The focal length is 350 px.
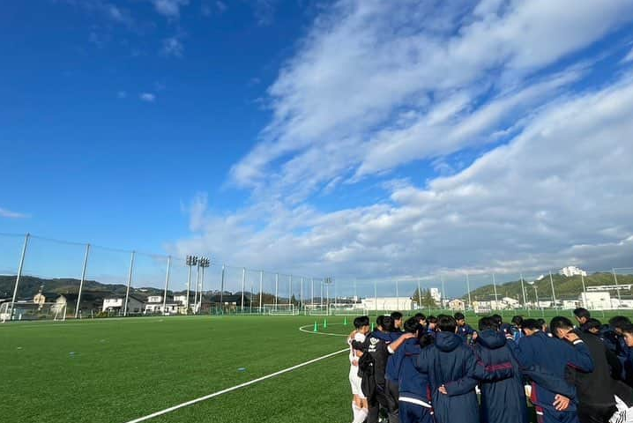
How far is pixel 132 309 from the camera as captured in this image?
7886 centimetres

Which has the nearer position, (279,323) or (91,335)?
(91,335)

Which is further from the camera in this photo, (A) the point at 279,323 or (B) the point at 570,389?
(A) the point at 279,323

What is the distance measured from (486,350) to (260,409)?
4.93 m

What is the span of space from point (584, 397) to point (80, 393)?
9.75 meters

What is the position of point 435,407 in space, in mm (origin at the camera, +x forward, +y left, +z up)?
(4161, -1443, -2389)

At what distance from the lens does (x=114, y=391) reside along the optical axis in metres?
8.24

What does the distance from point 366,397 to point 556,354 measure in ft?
9.27

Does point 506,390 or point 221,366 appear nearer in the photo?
point 506,390

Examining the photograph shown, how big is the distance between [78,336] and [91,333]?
2.11 metres

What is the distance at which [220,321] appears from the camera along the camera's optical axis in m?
41.0

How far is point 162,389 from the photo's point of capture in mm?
8426

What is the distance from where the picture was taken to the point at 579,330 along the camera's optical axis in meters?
4.50

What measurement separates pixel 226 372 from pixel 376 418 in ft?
21.5

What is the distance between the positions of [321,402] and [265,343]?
36.6ft

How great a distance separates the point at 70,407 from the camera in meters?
7.04

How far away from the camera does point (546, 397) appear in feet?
13.1

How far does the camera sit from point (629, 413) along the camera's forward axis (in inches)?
157

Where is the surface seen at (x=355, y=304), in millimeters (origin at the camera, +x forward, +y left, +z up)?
(72966, -8256, -19883)

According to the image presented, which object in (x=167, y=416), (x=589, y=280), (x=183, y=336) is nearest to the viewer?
(x=167, y=416)

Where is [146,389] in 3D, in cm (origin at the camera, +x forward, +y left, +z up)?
(841, 410, -437)

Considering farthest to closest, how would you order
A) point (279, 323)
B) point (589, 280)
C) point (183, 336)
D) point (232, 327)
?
point (589, 280) > point (279, 323) > point (232, 327) > point (183, 336)

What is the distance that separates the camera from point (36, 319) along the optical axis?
43478 millimetres
